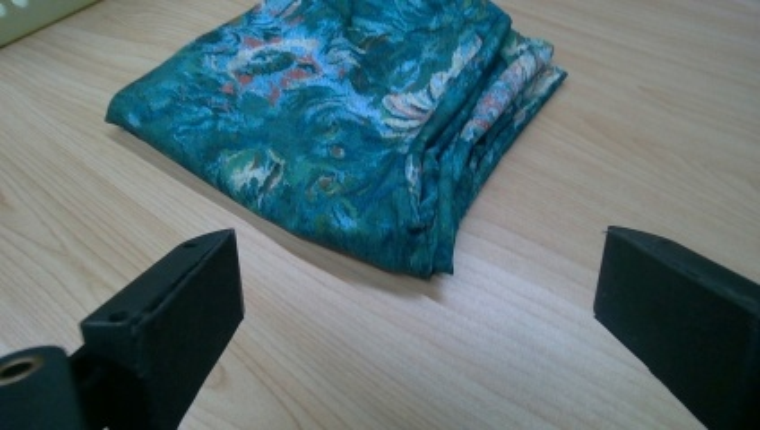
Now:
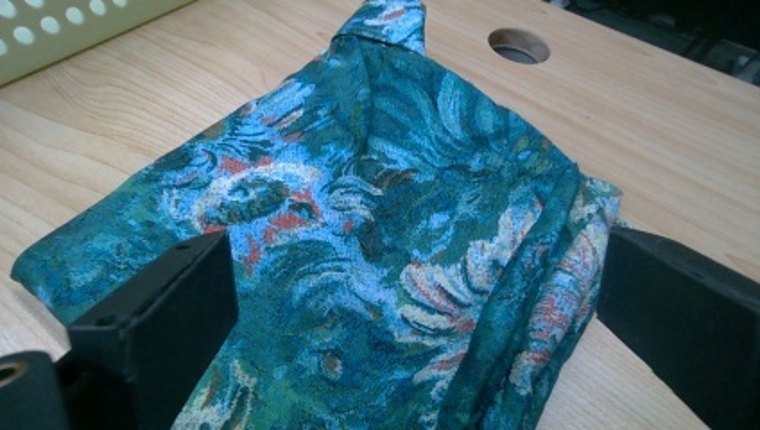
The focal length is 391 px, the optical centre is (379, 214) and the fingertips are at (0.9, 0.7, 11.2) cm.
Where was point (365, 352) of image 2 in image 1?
[360, 143]
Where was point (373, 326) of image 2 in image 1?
[364, 128]
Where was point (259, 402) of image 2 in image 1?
[288, 172]
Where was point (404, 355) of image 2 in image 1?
[388, 143]
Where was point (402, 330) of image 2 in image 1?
[386, 131]
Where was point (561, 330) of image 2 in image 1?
[497, 110]
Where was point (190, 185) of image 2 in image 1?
[223, 53]
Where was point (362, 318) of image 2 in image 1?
[356, 124]
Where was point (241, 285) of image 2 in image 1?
[267, 113]
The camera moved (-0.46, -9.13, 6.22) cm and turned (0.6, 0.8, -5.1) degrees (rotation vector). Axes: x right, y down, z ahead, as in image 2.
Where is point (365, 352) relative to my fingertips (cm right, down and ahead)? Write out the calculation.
In image 1: (360, 143)
Lens distortion: small
Corrected for the turn = (360, 143) rotated by (-0.6, -0.8, 5.1) degrees = (361, 146)
Parallax in y = 146 - 352 = -206 px
Pixels from centre = 146 - 214 = -68 px
Depth = (focal length × move down - pixels from centre × move ahead) / parallax = (391 × (-9.13) - (-68) × 6.22) / (-206) = (-3569.83 - (-422.96)) / (-206) = -3146.87 / (-206) = 15.3 cm
Right of the camera = (x - centre x) × depth / focal length = (365 - 379) × 15.3 / 391 = -0.5 cm
Down from the camera = (y - centre y) × depth / focal length = (352 - 214) × 15.3 / 391 = 5.4 cm
From the fingertips = (right, down, depth) - fingertips = (-0.5, 5.4, 15.3) - (0.9, 0.7, 11.2) = (-1.4, 4.7, 4.1) cm
Between the fingers? no
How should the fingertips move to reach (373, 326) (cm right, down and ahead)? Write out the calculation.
In image 1: (364, 128)
Lens distortion: small
Corrected for the turn = (364, 128) rotated by (-0.6, -0.8, 5.1) degrees = (366, 131)
Parallax in y = 131 - 326 = -195 px
Pixels from centre = 131 - 214 = -83 px
Depth = (focal length × move down - pixels from centre × move ahead) / parallax = (391 × (-9.13) - (-83) × 6.22) / (-195) = (-3569.83 - (-516.26)) / (-195) = -3053.57 / (-195) = 15.7 cm
Right of the camera = (x - centre x) × depth / focal length = (373 - 379) × 15.7 / 391 = -0.2 cm
Down from the camera = (y - centre y) × depth / focal length = (326 - 214) × 15.7 / 391 = 4.5 cm
From the fingertips = (right, down, depth) - fingertips = (-0.2, 4.5, 15.7) - (0.9, 0.7, 11.2) = (-1.1, 3.8, 4.5) cm
Between the fingers? no
